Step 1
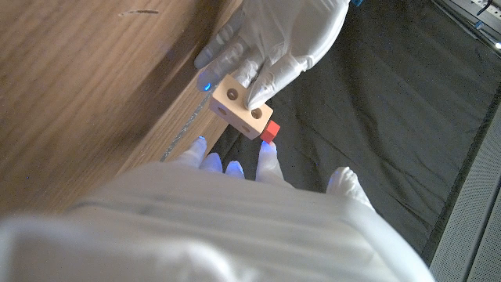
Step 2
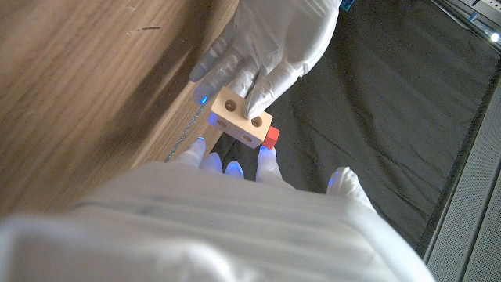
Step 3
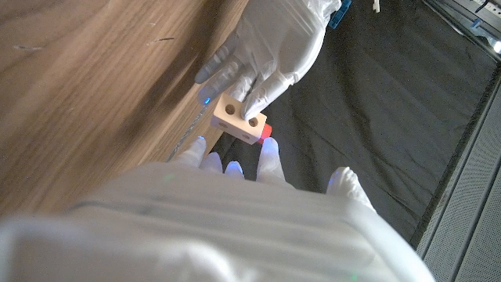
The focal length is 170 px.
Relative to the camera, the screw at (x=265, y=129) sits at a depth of 0.222 m.
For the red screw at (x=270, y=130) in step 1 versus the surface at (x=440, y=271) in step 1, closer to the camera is the red screw at (x=270, y=130) in step 1.
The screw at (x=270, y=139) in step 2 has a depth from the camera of 0.177 m.
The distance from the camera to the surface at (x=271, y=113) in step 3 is 0.676 m.
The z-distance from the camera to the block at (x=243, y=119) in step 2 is 0.178 m.
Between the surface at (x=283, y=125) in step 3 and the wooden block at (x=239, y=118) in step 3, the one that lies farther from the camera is the surface at (x=283, y=125) in step 3.
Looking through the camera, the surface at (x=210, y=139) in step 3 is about 0.556 m away.
